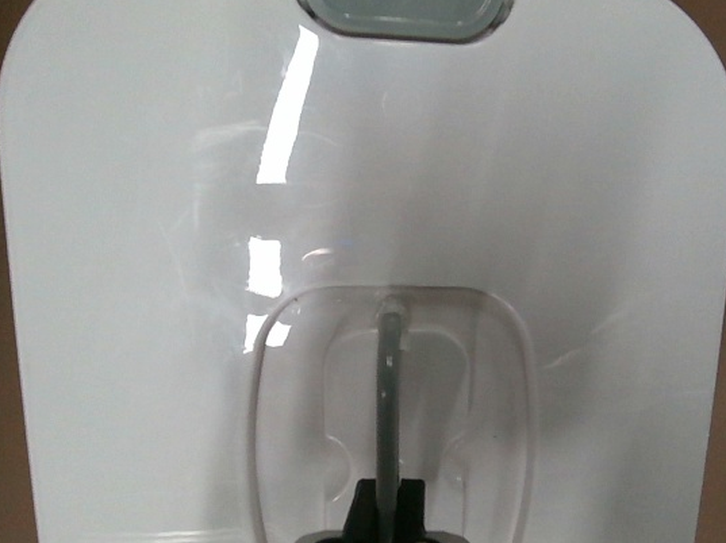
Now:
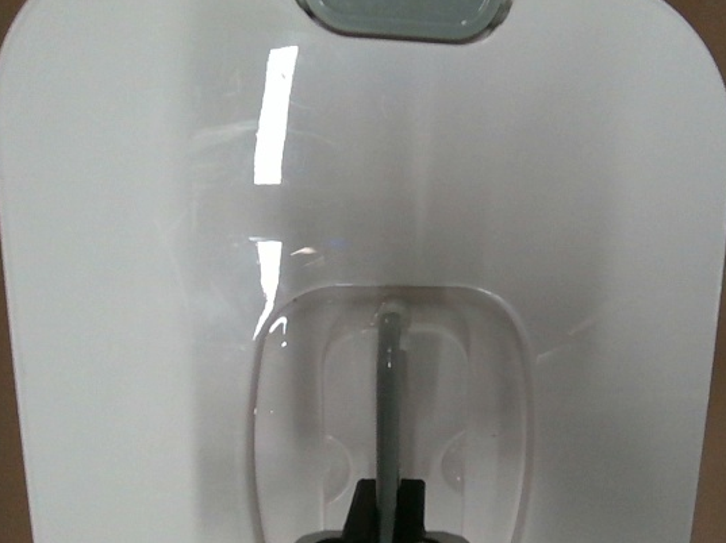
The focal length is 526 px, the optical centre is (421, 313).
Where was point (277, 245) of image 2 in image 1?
moved
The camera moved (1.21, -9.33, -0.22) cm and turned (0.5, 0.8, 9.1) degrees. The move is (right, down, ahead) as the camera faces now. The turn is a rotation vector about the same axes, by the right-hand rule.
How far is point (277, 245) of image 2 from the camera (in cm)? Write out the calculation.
Same point in image 1: it moved, so can't triangulate
Estimated depth ≈ 17.7 cm
